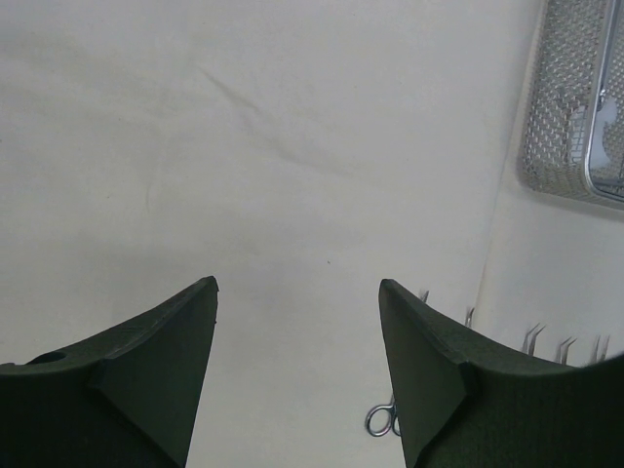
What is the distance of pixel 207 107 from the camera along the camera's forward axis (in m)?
0.253

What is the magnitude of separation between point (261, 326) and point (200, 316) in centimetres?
16.4

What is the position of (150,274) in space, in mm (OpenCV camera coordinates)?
(-109, 24, 253)

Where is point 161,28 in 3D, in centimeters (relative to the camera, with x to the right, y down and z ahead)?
(-9.7, -13.2, 23.7)

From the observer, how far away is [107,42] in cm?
22.8

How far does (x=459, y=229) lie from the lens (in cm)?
34.3

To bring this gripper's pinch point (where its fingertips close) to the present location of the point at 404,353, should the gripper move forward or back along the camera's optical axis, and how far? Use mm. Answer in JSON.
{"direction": "back", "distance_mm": 40}

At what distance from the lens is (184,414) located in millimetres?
112

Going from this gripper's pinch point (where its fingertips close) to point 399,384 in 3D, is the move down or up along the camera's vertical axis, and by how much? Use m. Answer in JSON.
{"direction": "down", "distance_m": 0.025}

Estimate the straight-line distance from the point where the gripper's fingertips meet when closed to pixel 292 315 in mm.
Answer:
150

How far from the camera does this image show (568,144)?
1.021ft

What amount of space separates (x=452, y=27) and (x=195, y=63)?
0.214 m

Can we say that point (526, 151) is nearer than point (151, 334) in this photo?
No

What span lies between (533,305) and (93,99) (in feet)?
1.388

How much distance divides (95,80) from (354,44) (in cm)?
18.0

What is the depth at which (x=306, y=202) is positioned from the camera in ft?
0.941

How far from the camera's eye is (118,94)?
233mm

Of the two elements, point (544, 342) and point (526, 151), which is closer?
point (526, 151)

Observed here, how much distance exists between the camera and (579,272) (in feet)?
1.348

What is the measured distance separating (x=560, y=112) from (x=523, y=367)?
1.106 ft

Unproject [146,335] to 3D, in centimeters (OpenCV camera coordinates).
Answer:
(-4.0, 2.3, 9.0)

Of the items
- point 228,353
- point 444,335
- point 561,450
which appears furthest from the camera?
point 228,353

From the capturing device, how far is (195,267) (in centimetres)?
26.3

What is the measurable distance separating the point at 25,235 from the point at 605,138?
521 mm

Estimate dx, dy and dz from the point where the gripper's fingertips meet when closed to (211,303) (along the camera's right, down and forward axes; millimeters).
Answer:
(-32, 5, -9)

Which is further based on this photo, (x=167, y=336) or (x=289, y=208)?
(x=289, y=208)

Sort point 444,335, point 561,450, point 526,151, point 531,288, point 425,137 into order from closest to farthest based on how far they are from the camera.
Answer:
1. point 561,450
2. point 444,335
3. point 425,137
4. point 526,151
5. point 531,288
